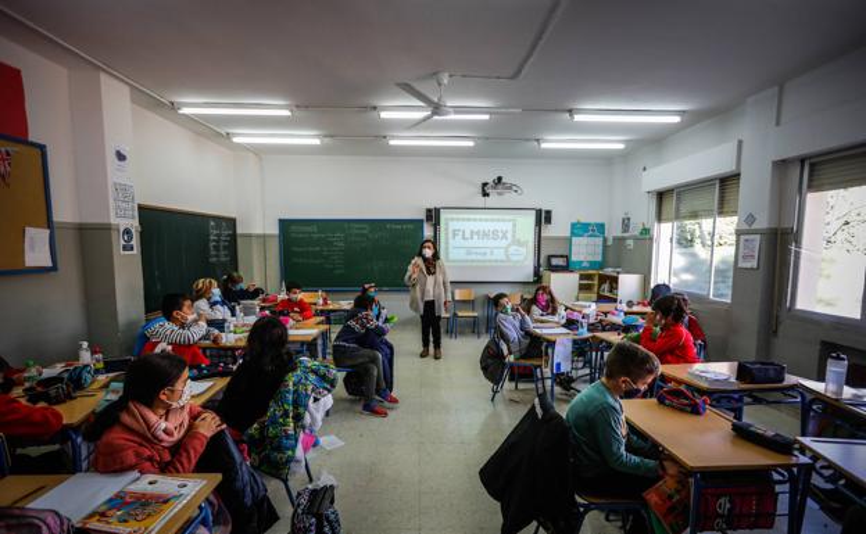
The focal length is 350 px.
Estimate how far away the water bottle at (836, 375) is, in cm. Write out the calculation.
Opposite edges: (838, 352), (833, 397)
True size ≈ 28.5 cm
Size in pixels = √((838 − 833)² + (397 − 352)²) = 45 px
Depth = focal length × true size / size in pixels = 350 × 28.5 / 45 = 221.7 cm
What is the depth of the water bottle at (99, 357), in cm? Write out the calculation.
Opposite edges: (95, 345), (101, 374)
True size ≈ 21.9 cm
Size in pixels = √((101 − 95)² + (374 − 345)²) = 30 px
Depth = focal length × true size / size in pixels = 350 × 21.9 / 30 = 255.5 cm
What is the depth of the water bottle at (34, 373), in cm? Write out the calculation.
Opposite edges: (31, 360), (31, 385)
True size ≈ 16.7 cm
Size in pixels = 385 − 360 = 25 px
Depth = focal length × true size / size in pixels = 350 × 16.7 / 25 = 233.8 cm
